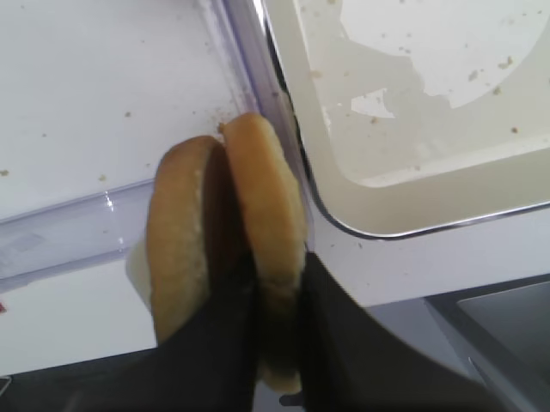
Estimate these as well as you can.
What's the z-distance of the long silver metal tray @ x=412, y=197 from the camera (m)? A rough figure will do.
0.17 m.
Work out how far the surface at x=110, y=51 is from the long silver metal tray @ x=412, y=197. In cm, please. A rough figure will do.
13 cm.
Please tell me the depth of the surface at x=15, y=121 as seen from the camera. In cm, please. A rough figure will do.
17 cm.
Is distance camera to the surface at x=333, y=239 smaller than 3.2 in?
No.
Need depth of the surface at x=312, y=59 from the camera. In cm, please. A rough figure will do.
16 cm.
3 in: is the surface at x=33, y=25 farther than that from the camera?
Yes.
